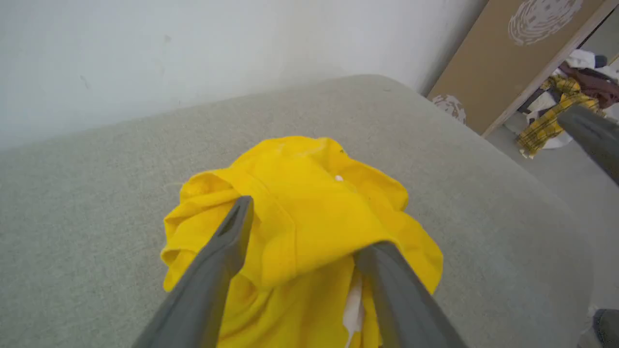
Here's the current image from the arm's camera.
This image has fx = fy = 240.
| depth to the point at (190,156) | 25.2 cm. |
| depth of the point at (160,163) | 23.8 cm. |
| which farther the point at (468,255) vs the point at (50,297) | The point at (468,255). |
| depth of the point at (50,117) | 33.1 cm. |
